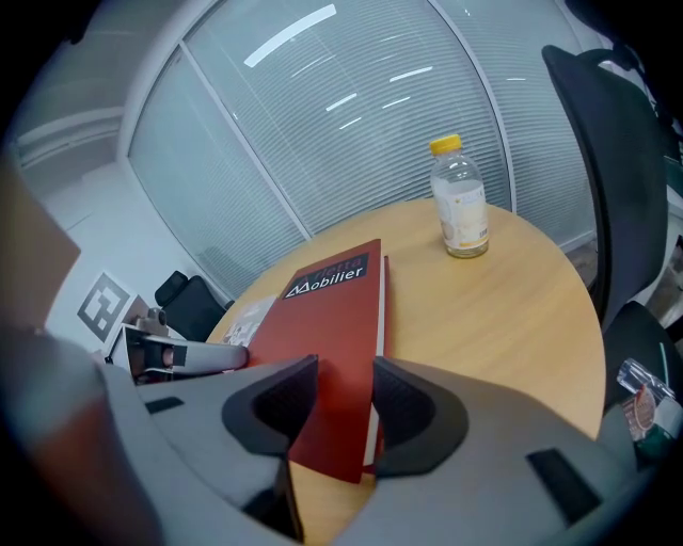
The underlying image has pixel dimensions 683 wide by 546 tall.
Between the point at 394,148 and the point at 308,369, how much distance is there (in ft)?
2.574

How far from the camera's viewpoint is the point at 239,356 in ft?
0.468

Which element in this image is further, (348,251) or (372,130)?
(372,130)

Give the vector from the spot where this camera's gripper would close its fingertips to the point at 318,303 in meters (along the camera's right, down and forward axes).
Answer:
(-0.018, -0.023, 0.052)

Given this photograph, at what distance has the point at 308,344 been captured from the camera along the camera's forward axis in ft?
0.428

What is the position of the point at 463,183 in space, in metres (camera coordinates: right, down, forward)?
(0.144, -0.108, 0.151)

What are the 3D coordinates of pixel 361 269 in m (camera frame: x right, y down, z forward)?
(0.019, -0.005, 0.169)

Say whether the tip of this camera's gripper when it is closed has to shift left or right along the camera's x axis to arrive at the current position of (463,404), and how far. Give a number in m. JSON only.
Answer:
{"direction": "right", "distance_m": 0.055}

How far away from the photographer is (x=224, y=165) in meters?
0.648

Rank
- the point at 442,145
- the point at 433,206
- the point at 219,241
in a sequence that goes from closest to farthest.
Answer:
1. the point at 442,145
2. the point at 433,206
3. the point at 219,241

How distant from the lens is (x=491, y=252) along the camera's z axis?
0.191 metres

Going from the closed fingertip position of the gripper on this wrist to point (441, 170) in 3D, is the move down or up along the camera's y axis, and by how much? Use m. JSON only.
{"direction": "up", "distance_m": 0.184}

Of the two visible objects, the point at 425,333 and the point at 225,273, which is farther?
the point at 225,273

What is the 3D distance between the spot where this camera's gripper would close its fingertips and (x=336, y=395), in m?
0.033

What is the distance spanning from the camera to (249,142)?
22.87 inches

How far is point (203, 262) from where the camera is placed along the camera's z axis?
107.1 centimetres

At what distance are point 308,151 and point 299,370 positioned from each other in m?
0.809

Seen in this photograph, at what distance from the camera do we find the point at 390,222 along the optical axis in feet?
1.526

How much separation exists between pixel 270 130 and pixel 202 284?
49.29 inches

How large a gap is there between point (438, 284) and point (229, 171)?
103.6cm

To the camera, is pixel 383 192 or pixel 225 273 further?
pixel 225 273

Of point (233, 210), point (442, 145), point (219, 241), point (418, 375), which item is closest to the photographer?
point (418, 375)

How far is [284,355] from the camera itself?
133mm

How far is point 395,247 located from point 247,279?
3.819ft

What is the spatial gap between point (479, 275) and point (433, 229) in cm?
17.0

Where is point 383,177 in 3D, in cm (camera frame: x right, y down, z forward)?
(17.9, -42.8, 63.8)

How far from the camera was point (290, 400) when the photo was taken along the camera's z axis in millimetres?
72
